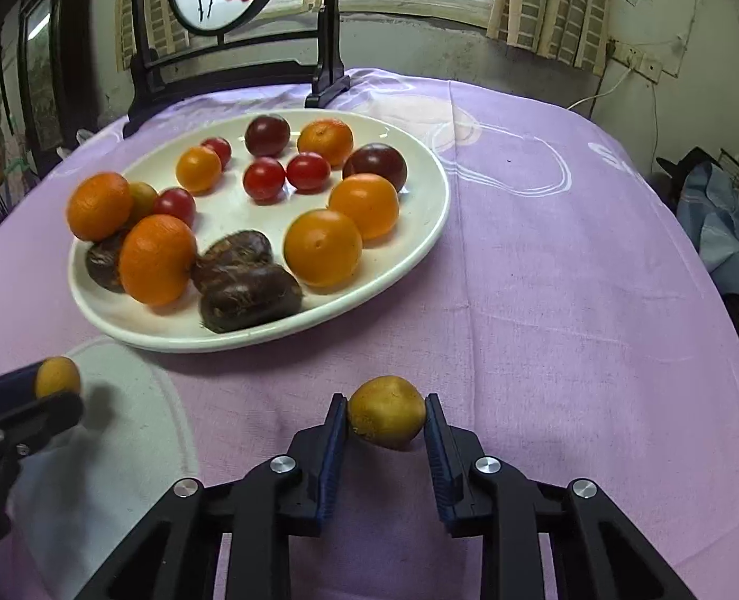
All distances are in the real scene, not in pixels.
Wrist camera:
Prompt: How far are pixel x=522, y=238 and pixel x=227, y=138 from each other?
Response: ~26.3 cm

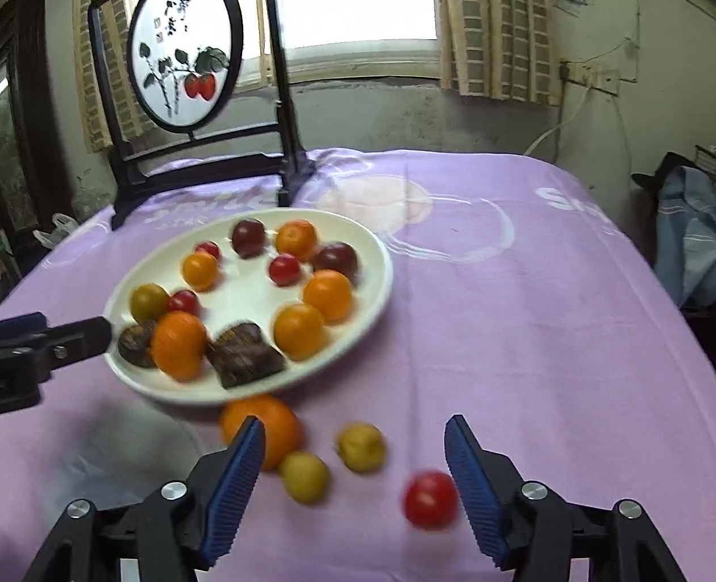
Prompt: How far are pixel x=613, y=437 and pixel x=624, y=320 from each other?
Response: ~12.5 cm

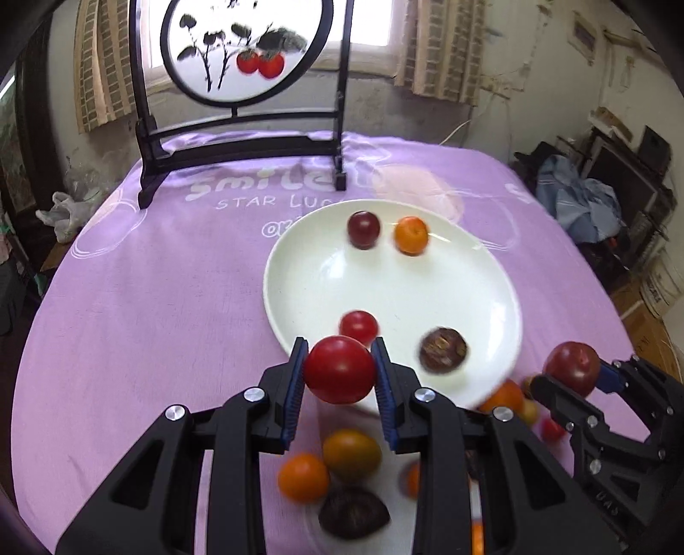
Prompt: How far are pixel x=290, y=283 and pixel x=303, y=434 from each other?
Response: ~13.7 cm

